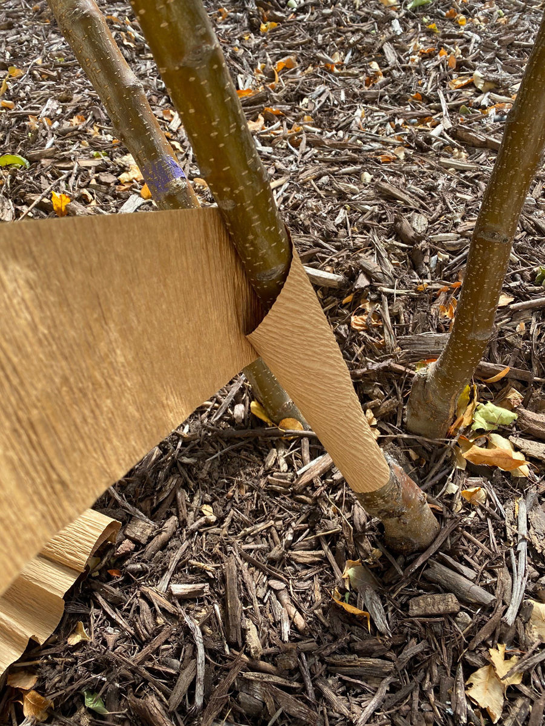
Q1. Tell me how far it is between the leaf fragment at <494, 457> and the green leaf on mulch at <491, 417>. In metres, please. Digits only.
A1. 0.039

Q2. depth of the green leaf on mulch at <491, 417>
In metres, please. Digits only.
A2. 0.599

